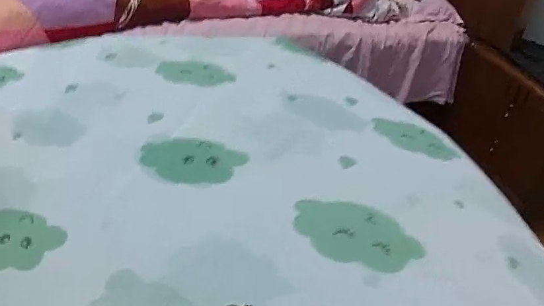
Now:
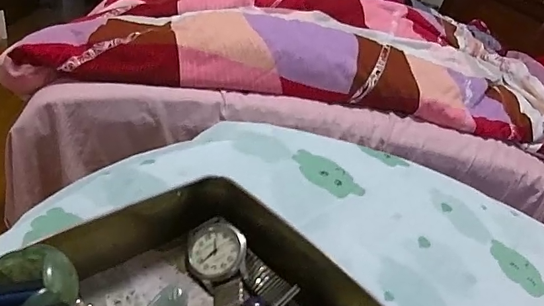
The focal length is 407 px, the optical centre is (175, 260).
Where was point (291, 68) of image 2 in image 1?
[52, 18]
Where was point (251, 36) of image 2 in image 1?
[11, 4]
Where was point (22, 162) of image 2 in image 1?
out of view
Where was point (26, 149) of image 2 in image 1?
out of view
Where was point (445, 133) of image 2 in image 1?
[228, 22]
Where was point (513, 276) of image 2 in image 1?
[181, 80]
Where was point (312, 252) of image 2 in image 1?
out of view
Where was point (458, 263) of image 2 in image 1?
[105, 91]
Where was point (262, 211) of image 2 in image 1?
out of view
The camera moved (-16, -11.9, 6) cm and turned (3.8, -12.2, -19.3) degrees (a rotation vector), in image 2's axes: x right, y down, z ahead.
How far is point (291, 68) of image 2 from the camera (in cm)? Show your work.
Same point in image 1: (52, 18)
Lens distortion: too large to triangulate
Depth by eye ≈ 74.6 cm
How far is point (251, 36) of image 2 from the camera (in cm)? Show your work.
Same point in image 1: (11, 4)
Lens distortion: too large to triangulate
Depth by eye ≈ 74.3 cm
